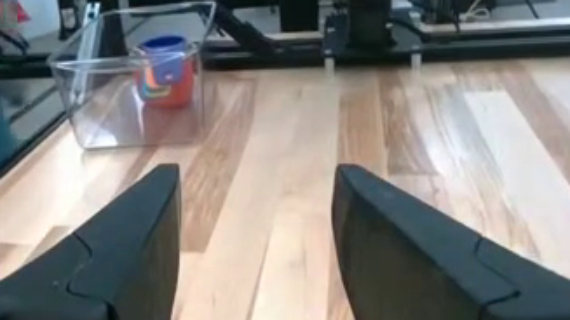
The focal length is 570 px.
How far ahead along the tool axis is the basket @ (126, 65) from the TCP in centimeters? 42.5
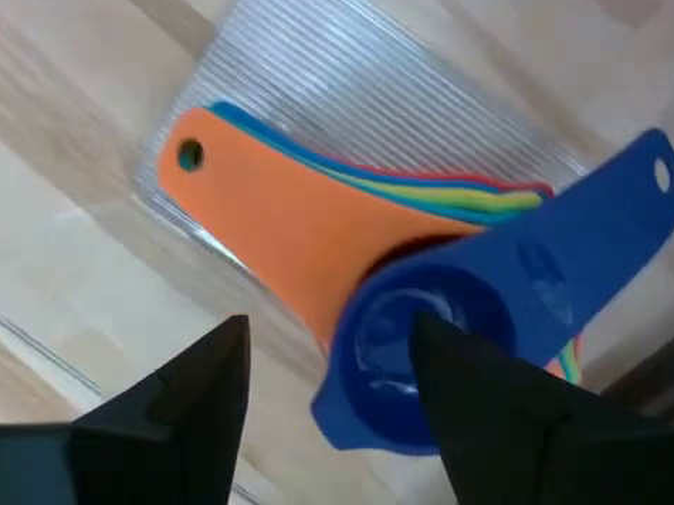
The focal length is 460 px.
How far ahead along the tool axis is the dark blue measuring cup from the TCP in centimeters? 1.6
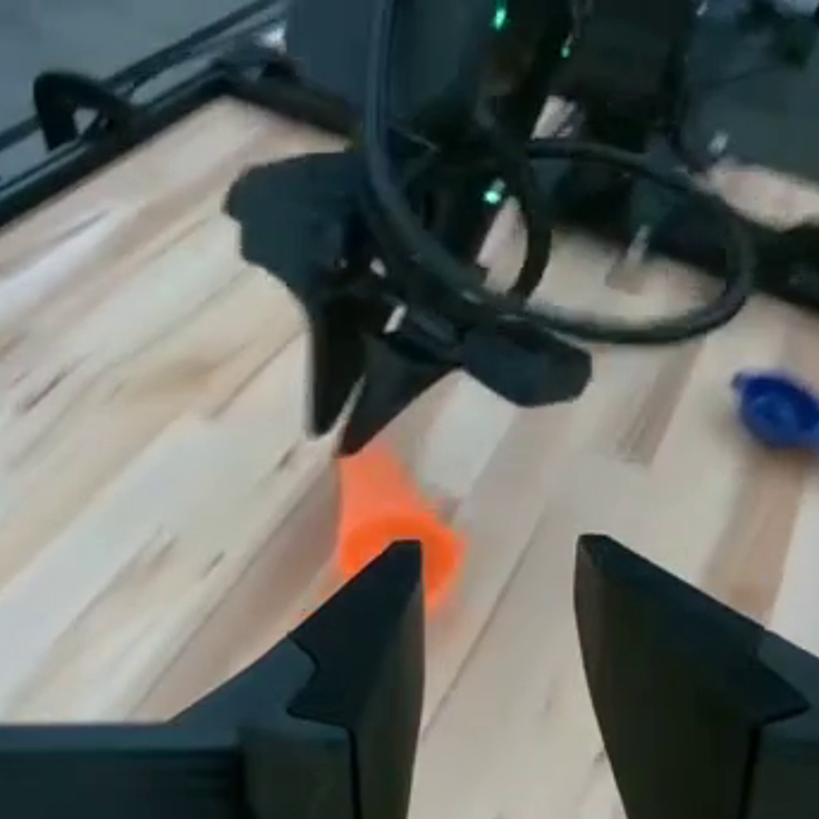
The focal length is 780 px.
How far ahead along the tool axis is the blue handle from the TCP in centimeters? 37.0
